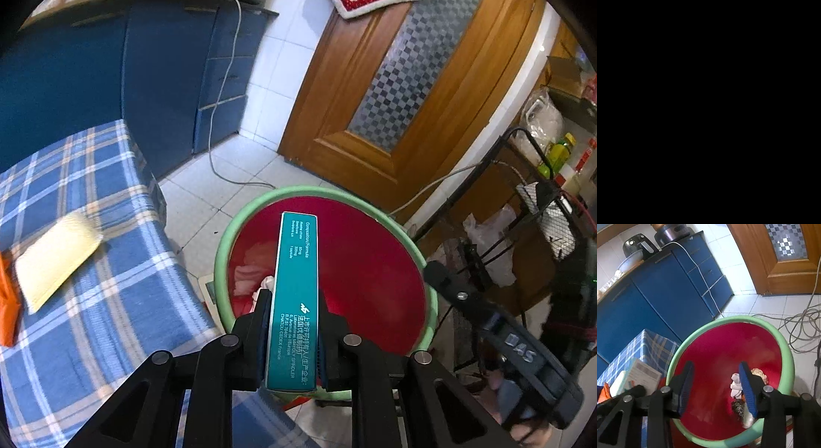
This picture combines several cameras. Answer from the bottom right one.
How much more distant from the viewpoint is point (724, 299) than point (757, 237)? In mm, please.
593 millimetres.
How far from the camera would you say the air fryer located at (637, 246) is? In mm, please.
741 millimetres.
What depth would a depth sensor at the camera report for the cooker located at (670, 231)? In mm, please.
784 millimetres.
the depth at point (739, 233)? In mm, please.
740 millimetres.
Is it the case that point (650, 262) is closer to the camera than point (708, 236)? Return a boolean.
True
